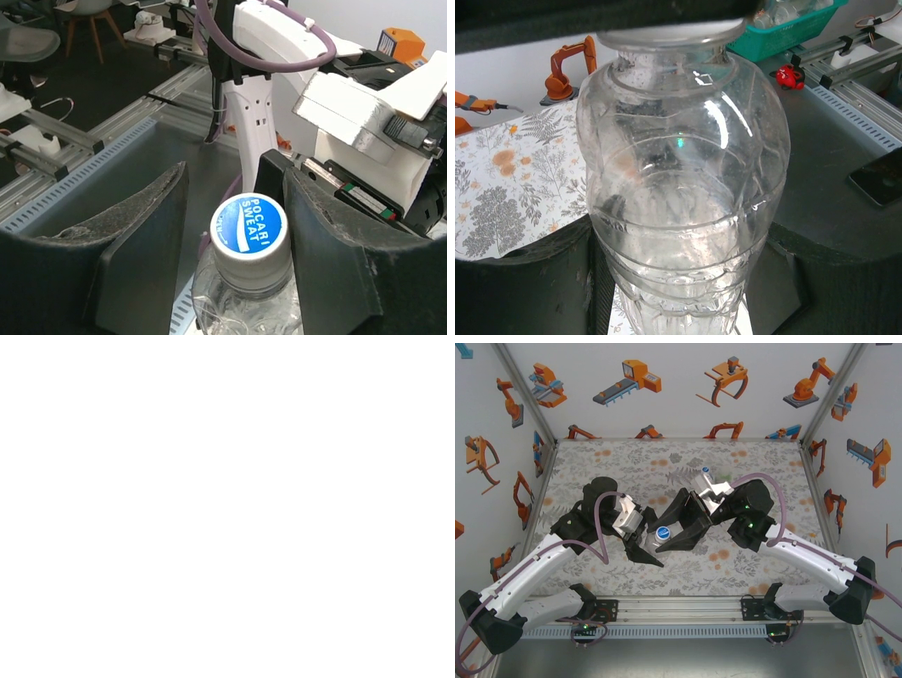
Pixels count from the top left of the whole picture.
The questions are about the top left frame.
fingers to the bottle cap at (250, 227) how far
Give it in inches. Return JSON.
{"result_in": 1.3}
